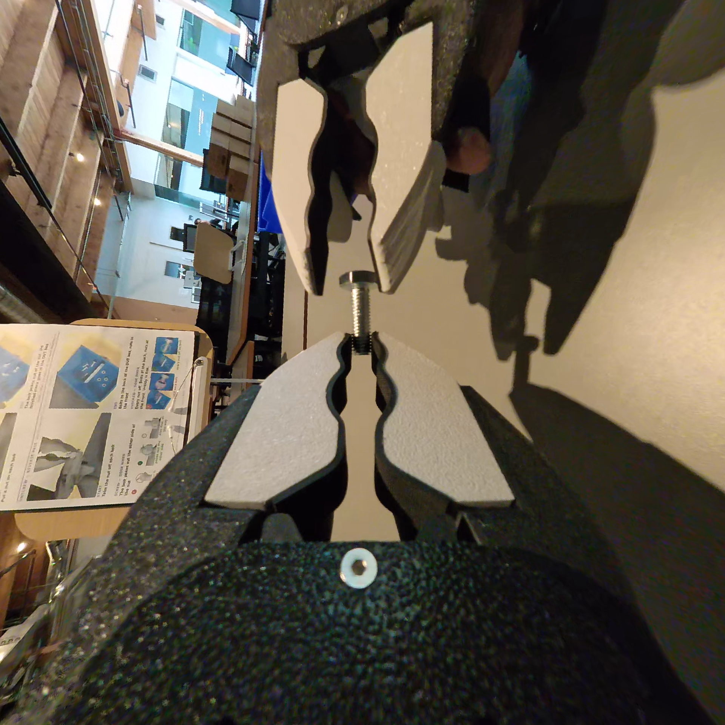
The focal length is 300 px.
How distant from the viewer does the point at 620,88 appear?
0.145 meters

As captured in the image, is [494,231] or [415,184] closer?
[415,184]

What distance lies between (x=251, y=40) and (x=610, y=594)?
661.3 cm

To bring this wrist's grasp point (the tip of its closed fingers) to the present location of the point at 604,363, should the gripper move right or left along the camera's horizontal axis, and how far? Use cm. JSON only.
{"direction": "right", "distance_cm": 11.2}

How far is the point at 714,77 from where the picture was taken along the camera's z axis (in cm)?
11.8

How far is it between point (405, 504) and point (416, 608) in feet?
0.082

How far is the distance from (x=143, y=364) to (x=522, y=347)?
57.6 cm

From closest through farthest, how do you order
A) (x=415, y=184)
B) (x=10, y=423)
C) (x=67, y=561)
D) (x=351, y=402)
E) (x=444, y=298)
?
1. (x=415, y=184)
2. (x=444, y=298)
3. (x=351, y=402)
4. (x=10, y=423)
5. (x=67, y=561)

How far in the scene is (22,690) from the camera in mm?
3902

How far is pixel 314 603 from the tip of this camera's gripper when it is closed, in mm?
108

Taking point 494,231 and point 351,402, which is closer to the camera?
point 494,231

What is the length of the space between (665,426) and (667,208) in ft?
0.294

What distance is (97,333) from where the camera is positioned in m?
0.510

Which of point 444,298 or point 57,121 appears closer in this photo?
point 444,298

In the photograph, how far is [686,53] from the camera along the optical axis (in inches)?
4.93

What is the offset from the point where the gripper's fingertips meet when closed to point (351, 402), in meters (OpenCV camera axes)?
(-0.013, 0.057, 0.215)

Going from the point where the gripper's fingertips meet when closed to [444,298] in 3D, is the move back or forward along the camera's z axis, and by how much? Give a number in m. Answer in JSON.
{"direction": "forward", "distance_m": 0.094}

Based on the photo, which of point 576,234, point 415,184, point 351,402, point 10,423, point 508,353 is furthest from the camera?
point 10,423

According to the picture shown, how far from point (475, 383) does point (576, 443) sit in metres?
0.068

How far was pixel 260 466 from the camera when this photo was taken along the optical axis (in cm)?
7.1

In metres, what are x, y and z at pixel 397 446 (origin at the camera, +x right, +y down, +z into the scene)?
(0.009, 0.021, 0.076)

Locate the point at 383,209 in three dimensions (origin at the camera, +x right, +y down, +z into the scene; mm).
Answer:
(8, -58, 115)

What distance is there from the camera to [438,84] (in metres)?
0.104

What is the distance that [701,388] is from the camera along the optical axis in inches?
4.44

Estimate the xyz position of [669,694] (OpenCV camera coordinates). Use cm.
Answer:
(4.2, 4.5, 4.2)

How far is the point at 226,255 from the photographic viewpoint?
76.75 inches

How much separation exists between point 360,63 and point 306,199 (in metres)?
0.064
